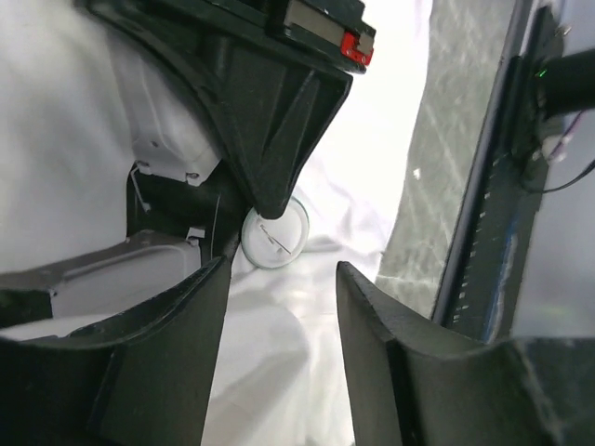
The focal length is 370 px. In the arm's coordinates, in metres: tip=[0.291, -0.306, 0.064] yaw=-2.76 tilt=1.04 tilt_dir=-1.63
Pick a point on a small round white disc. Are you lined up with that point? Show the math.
Small round white disc: pixel (273, 243)
Spot straight below the gripper: (228, 259)
Offset right in the image ≈ 0.026 m
Offset up in the image ≈ 0.008 m
Image right, in the arm's axes = (cos(yaw), sin(yaw)) = (cos(-2.76), sin(-2.76)) = (-0.928, -0.372)
Image up, in the arm's axes = (-sin(yaw), cos(yaw)) = (0.372, -0.928)
Move = offset right × image right + offset up × image up = 0.026 × (-0.928, -0.372) + 0.008 × (0.372, -0.928) = (-0.021, -0.017) m
Target = tip + move = (0.291, -0.306) + (-0.021, -0.017) = (0.270, -0.323) m
Length of the move = √((-0.021)² + (-0.017)²) = 0.027 m
Lined up (within 0.02 m)? 0.027 ≥ 0.02, so no
